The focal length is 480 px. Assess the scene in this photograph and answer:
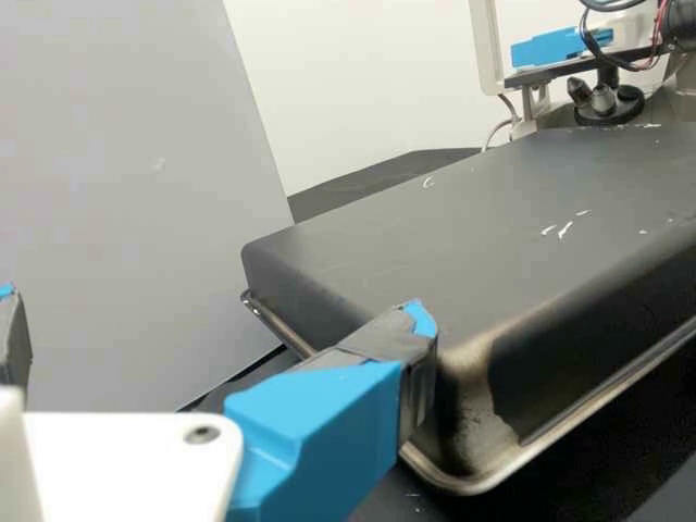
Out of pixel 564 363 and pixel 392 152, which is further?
pixel 392 152

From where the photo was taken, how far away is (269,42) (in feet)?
5.059

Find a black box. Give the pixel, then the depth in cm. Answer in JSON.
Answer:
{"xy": [488, 249], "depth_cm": 26.6}

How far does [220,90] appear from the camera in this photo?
0.413 meters

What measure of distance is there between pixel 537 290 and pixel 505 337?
0.120 ft

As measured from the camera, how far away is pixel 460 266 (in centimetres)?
25.5

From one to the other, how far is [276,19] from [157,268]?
1.381 meters

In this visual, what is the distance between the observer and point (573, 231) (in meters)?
0.261

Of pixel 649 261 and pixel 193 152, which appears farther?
pixel 193 152

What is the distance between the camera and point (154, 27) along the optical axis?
379 millimetres

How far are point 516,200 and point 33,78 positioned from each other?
341 millimetres

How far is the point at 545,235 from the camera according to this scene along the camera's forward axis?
0.266 metres

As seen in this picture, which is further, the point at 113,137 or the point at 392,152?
the point at 392,152

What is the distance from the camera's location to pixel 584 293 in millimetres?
204

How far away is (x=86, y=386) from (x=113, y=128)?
0.647 ft

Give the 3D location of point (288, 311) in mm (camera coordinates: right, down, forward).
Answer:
(-40, 34, 337)

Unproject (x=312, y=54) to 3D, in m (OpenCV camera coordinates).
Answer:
(-0.109, -0.688, 1.621)

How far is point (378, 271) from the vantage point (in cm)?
28.0
